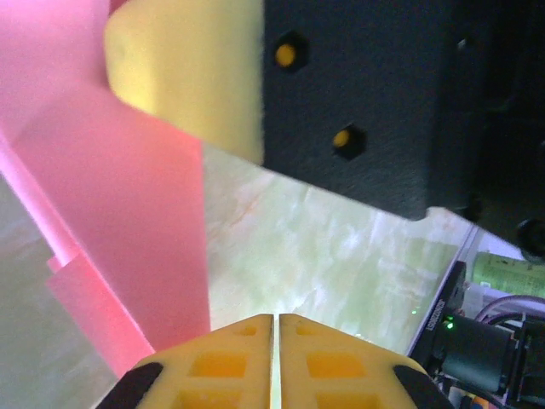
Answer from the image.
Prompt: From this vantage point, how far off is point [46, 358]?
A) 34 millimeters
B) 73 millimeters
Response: B

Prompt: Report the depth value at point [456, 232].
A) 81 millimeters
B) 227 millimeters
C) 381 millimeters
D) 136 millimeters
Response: C

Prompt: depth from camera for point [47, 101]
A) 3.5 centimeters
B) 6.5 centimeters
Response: B

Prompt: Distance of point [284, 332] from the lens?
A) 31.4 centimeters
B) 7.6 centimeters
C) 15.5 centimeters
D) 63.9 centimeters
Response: B

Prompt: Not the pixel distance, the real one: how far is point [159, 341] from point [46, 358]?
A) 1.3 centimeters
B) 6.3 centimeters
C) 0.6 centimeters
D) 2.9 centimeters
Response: D

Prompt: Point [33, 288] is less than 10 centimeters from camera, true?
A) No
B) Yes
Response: B

